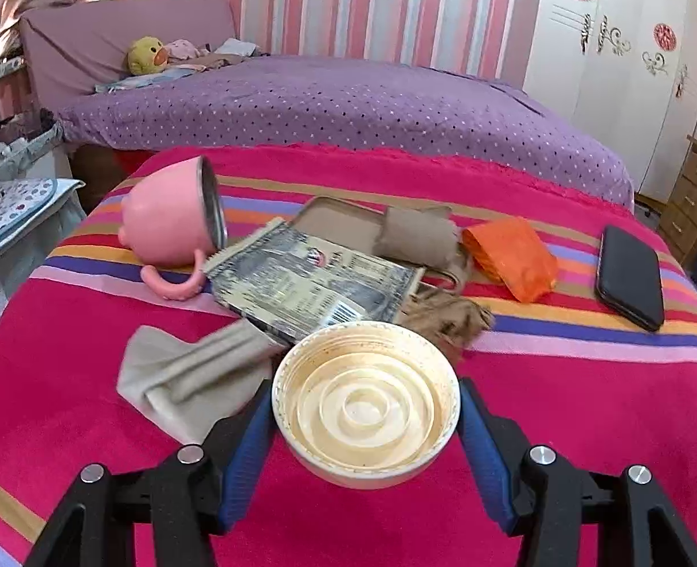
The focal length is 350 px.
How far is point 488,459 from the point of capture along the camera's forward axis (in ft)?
0.245

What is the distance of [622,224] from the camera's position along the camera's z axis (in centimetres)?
36.0

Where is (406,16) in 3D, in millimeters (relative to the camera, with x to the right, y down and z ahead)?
(408, -2044, 2116)

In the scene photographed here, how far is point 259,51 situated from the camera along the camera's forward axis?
2293 millimetres

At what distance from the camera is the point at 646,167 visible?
1871 mm

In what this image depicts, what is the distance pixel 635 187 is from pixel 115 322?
3.060 meters

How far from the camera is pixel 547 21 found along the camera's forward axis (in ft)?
4.865

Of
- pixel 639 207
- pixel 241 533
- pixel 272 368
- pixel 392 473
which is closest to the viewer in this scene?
pixel 392 473

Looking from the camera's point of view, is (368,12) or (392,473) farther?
(368,12)

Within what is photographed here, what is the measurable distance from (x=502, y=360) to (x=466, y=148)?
82.1cm

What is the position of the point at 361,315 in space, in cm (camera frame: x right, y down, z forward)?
(0.8, 1.9, 20.9)

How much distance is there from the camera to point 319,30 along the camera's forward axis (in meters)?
2.271

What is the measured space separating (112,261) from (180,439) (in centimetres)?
18.8

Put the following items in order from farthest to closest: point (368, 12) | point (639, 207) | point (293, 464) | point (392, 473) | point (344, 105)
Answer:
point (368, 12)
point (639, 207)
point (344, 105)
point (293, 464)
point (392, 473)

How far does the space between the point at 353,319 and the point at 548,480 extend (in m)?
0.155

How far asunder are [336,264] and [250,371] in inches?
3.94

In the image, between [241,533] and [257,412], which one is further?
[241,533]

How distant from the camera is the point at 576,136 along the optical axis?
92.9cm

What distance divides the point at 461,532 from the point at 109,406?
0.191 meters

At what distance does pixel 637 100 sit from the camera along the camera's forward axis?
160.1cm

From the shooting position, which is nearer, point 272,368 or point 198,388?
point 198,388

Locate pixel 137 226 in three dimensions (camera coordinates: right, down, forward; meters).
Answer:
(-0.146, -0.041, 0.213)

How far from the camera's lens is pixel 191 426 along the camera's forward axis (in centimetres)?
13.3
